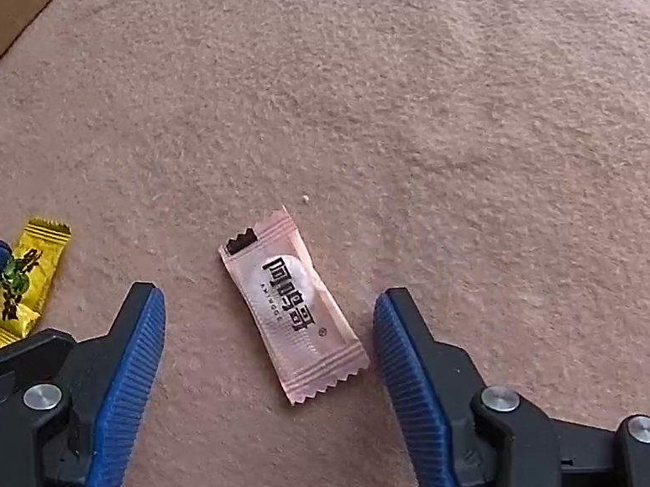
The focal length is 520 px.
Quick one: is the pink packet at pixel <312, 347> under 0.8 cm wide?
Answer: no
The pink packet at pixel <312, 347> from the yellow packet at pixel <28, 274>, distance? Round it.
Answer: 10 cm
